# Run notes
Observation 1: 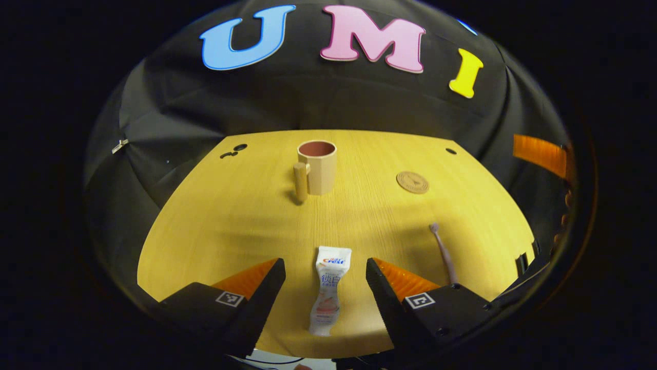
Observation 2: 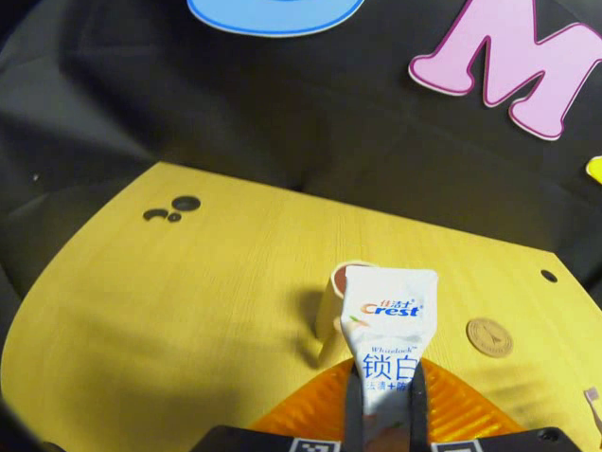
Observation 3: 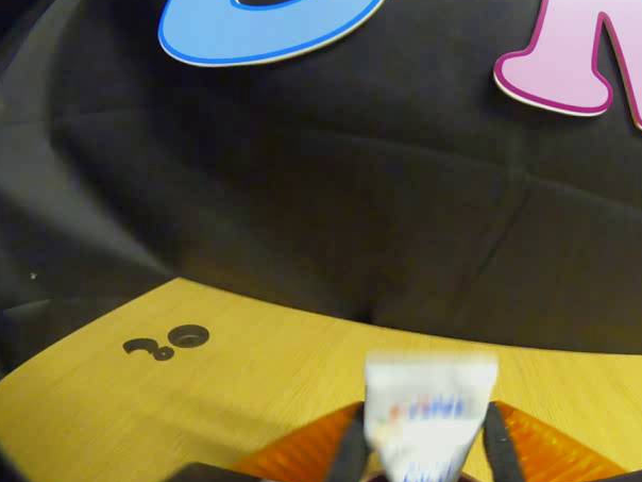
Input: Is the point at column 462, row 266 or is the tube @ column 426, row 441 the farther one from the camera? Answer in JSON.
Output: {"value": "point at column 462, row 266"}
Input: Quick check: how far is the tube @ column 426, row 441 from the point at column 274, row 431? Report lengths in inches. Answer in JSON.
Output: {"value_in": 7.7}
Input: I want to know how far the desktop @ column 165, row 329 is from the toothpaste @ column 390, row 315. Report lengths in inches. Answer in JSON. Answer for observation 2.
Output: {"value_in": 11.5}
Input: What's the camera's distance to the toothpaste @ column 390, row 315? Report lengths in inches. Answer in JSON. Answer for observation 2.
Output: {"value_in": 5.1}
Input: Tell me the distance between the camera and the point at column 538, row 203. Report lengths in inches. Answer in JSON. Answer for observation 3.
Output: {"value_in": 10.8}
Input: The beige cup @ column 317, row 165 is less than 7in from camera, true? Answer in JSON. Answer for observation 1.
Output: {"value": false}
